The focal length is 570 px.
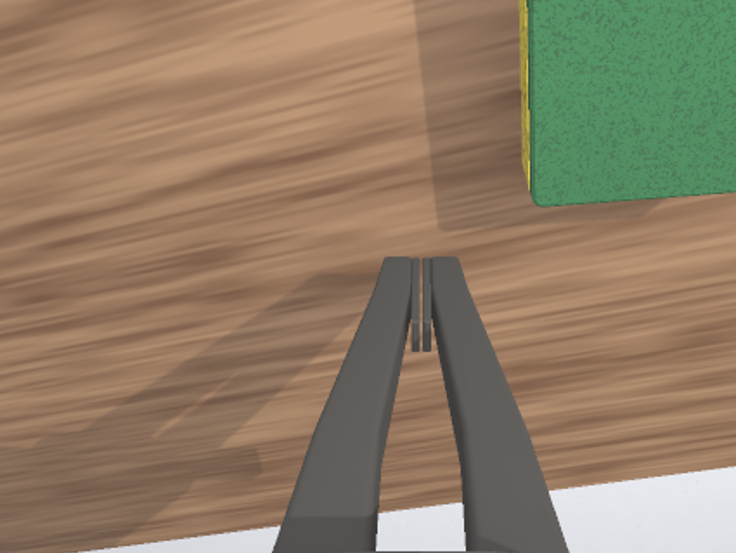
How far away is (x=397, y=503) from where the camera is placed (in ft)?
0.940

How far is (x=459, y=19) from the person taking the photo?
0.156 metres

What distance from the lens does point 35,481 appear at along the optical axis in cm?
30.5

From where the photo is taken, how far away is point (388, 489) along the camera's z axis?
28.1 cm

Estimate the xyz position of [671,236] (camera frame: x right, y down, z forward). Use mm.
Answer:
(106, -14, 186)

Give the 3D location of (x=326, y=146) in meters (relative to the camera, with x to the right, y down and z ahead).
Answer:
(-0.013, -0.043, 0.184)

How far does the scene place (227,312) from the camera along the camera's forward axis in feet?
0.754

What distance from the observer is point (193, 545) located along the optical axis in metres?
2.048

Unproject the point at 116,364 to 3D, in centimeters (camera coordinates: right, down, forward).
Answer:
(-10.3, 3.6, 25.3)

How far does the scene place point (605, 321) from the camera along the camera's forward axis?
0.210 meters

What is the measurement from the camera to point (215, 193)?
20.0 cm

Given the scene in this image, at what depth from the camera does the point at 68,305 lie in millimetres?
237
